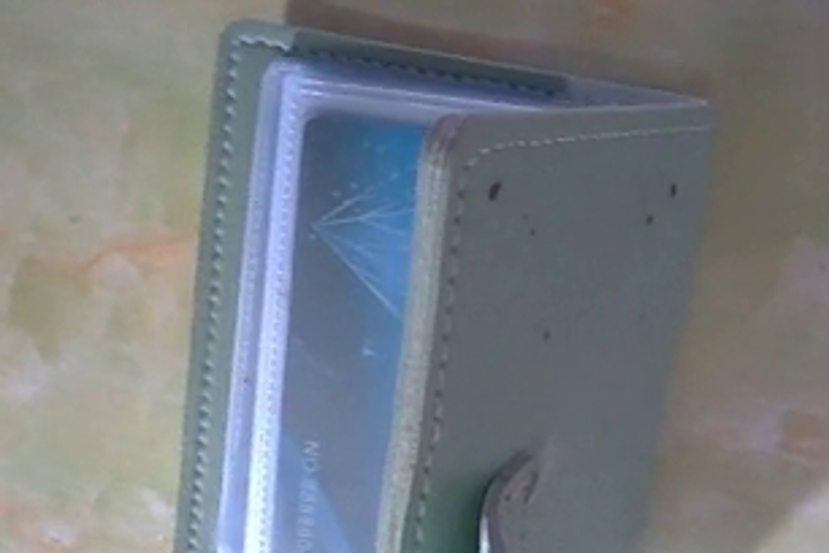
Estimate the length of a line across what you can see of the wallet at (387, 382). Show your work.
Physical size ≈ 8.4 cm
Edge pixels: (193, 349), (658, 429)
Apparent size = sqrt((658 - 193)^2 + (429 - 349)^2) = 472 px
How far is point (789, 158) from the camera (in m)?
0.169
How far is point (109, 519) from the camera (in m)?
0.209
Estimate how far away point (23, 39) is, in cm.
18.9
